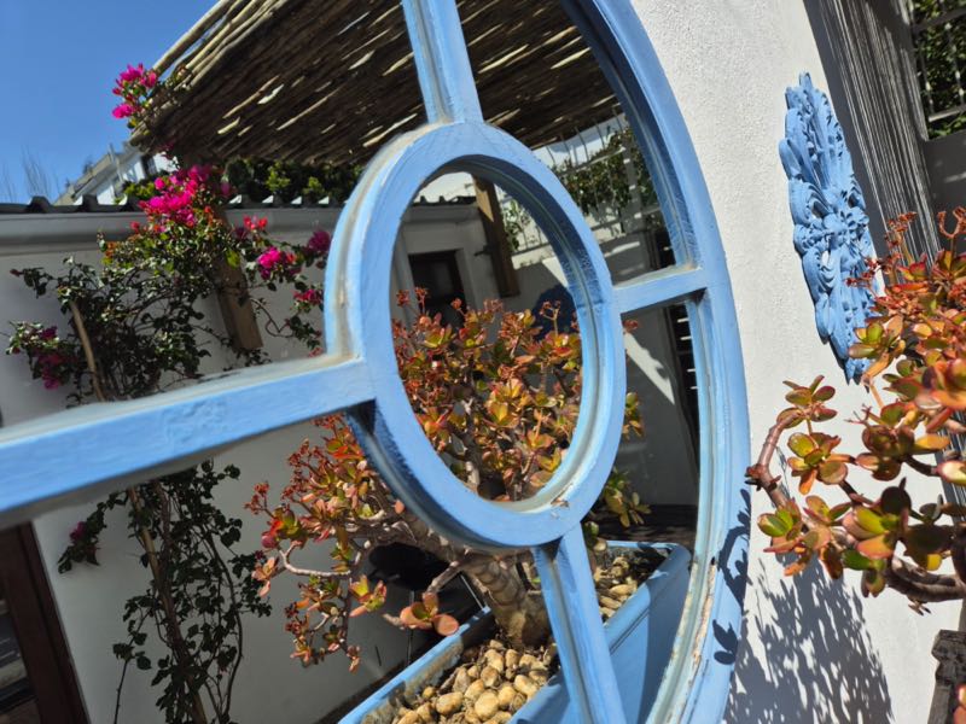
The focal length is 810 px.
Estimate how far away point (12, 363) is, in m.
1.82
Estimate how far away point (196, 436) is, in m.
0.62
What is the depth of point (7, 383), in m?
1.81
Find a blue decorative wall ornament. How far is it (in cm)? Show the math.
Pixel: (827, 217)
Edges: (803, 73), (854, 379)
Span in pixels = sqrt((854 - 803)^2 + (379 - 73)^2) = 310 px
Actual span: about 58.0 cm
Depth = focal length * actual span / span in pixels = 810 * 58.0 / 310 = 151.5 cm
